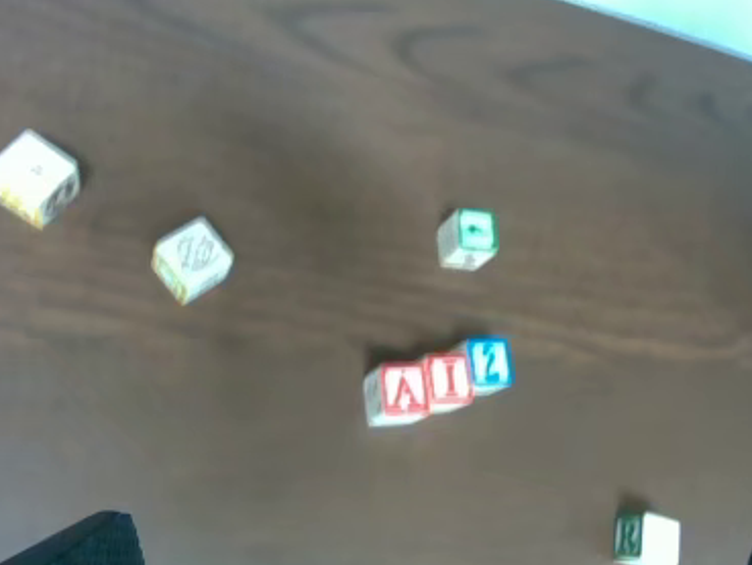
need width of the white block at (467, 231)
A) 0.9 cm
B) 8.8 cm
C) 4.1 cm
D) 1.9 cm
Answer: C) 4.1 cm
